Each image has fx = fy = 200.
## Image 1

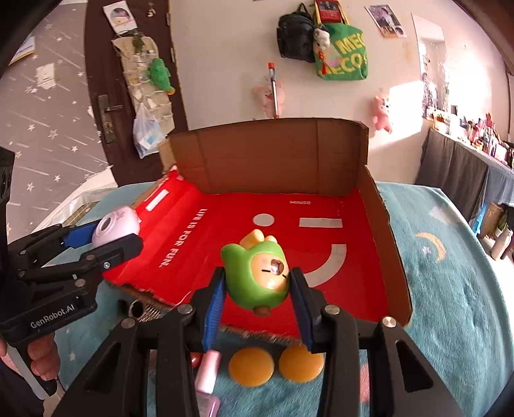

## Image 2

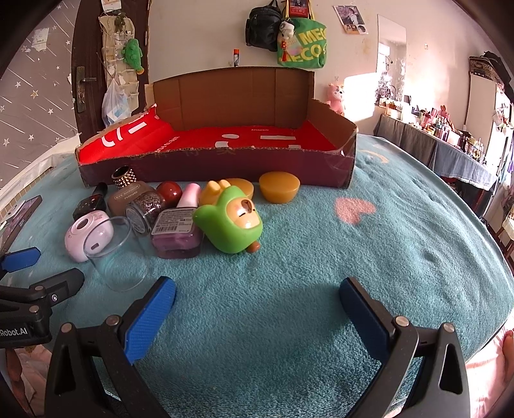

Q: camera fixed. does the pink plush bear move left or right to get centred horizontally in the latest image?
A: Left
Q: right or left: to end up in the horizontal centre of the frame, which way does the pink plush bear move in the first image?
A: Left
